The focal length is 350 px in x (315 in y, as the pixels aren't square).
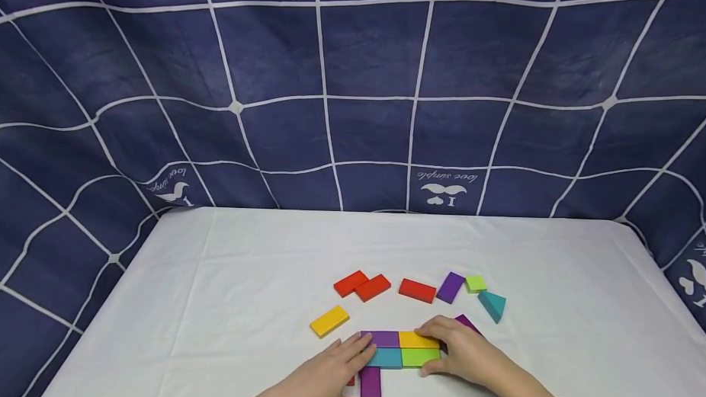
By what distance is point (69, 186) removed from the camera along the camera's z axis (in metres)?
0.58

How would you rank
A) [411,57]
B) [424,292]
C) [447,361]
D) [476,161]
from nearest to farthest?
[447,361] → [411,57] → [424,292] → [476,161]

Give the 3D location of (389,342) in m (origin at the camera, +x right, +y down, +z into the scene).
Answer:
(0.056, 0.248, 0.530)

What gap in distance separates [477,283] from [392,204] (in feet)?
0.90

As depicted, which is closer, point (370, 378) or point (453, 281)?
point (370, 378)

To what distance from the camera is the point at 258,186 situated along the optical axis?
75.3 cm

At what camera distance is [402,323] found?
0.56 metres

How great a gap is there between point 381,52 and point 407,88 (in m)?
0.07

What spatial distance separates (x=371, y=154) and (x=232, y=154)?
268 millimetres

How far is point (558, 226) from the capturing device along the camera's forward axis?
0.75 meters

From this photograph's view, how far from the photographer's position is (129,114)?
0.61 meters

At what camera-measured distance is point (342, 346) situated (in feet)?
1.65

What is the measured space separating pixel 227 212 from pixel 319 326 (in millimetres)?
378

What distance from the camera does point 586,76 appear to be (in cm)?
51.7

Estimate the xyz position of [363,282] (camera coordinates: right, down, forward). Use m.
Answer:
(0.019, 0.169, 0.621)

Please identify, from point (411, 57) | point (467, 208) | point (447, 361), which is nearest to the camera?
point (447, 361)

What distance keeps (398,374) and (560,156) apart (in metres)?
0.48

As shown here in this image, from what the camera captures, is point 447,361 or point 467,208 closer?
point 447,361

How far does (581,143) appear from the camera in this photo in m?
0.60

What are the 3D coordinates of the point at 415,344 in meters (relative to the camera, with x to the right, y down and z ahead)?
(0.096, 0.250, 0.528)

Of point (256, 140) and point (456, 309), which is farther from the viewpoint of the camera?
point (256, 140)

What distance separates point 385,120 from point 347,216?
263 mm

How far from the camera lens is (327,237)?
0.73 m
